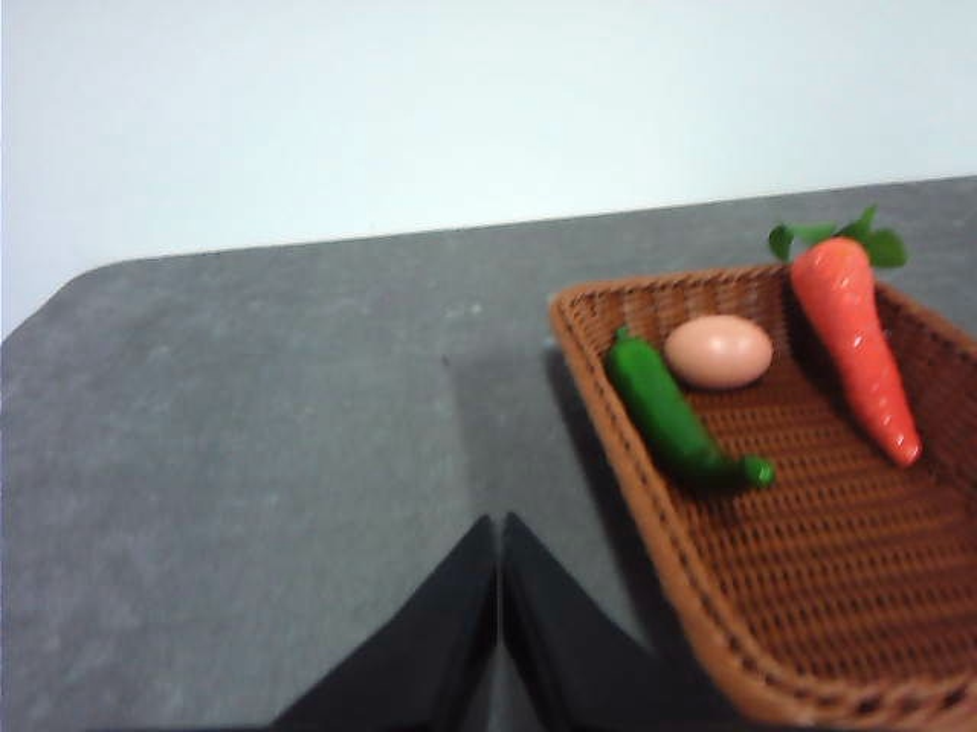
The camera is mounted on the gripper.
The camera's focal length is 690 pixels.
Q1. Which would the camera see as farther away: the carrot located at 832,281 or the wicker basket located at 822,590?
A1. The carrot

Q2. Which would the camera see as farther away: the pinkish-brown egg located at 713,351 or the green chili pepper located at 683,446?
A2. The pinkish-brown egg

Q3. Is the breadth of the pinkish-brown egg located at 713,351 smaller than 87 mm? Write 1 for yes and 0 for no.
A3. 1

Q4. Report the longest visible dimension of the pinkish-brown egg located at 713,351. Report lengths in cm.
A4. Approx. 6 cm

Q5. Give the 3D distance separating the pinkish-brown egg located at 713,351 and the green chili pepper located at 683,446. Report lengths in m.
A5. Approx. 0.08 m

